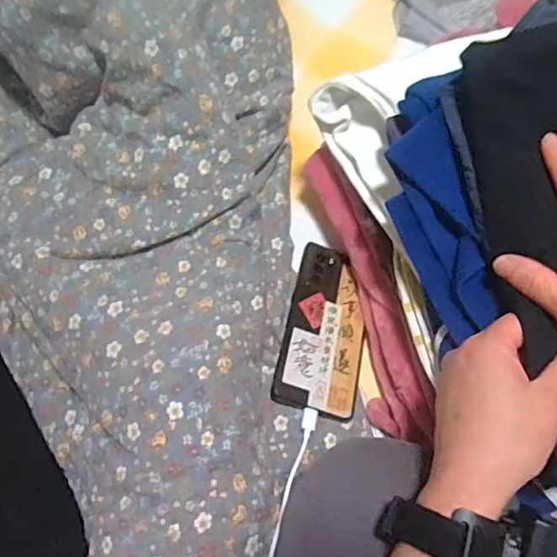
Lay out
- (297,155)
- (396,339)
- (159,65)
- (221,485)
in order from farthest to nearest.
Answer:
(297,155) > (396,339) > (159,65) > (221,485)

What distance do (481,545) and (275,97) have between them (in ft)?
1.310

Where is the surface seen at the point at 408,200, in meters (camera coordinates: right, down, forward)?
(0.097, -0.058, 0.387)

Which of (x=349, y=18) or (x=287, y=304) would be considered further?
(x=349, y=18)

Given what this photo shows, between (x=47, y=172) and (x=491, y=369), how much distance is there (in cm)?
38.9

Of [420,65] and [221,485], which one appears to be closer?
[221,485]

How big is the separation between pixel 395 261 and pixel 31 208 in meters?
0.308

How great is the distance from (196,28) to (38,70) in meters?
0.142

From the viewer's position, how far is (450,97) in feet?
1.188

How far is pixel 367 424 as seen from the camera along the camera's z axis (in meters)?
0.468

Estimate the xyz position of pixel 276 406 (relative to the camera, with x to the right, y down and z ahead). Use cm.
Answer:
(-0.2, 10.8, 45.3)

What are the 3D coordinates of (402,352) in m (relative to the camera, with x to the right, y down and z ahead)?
(0.107, 0.064, 0.455)

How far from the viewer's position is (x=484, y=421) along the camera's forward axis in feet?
0.959

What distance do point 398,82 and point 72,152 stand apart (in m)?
0.286

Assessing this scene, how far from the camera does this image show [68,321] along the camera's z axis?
0.426 m

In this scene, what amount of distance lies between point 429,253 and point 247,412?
0.587ft

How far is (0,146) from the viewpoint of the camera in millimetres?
500

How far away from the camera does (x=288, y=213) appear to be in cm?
52.4

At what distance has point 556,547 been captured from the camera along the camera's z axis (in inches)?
11.28

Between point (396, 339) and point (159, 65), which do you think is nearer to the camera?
point (159, 65)

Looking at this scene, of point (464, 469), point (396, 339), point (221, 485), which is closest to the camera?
point (464, 469)

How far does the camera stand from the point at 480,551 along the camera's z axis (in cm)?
27.0

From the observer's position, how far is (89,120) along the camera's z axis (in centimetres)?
47.7
